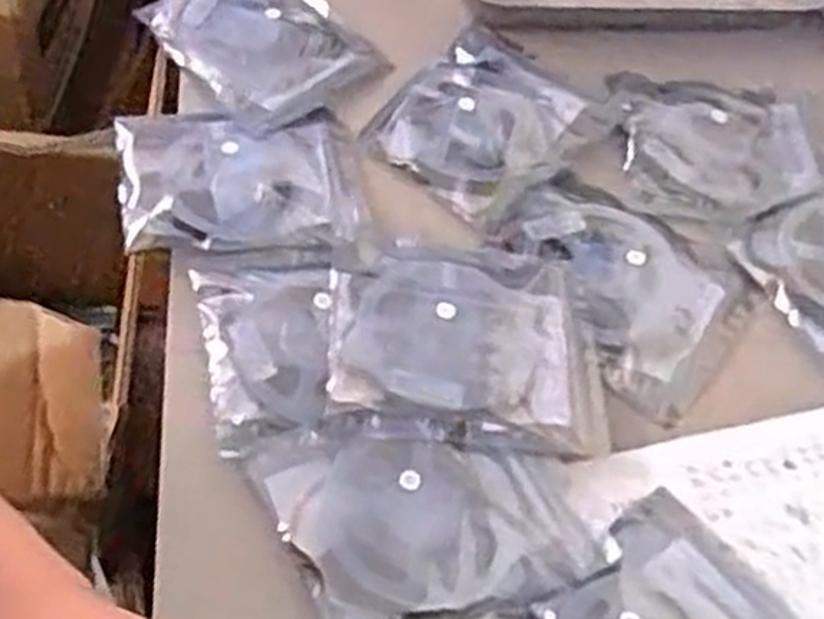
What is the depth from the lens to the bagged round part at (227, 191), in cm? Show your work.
Edge pixels: (118, 187), (358, 176)
Real span across the line of sight ≈ 15.1 cm
Apparent span = √((358 − 118)² + (187 − 176)²) = 240 px
Focal length ≈ 1070 px
Depth = focal length × real span ÷ apparent span = 1070 × 15.1 ÷ 240 = 67.3 cm
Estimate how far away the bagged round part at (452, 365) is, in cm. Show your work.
Edge pixels: (330, 350), (604, 402)
Real span across the line of sight ≈ 15.6 cm
Apparent span = √((604 − 330)² + (402 − 350)²) = 279 px
Depth = focal length × real span ÷ apparent span = 1070 × 15.6 ÷ 279 = 59.8 cm
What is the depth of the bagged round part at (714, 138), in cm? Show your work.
Edge pixels: (619, 141), (821, 168)
Real span across the line of sight ≈ 13.6 cm
Apparent span = √((821 − 619)² + (168 − 141)²) = 204 px
Depth = focal length × real span ÷ apparent span = 1070 × 13.6 ÷ 204 = 71.3 cm
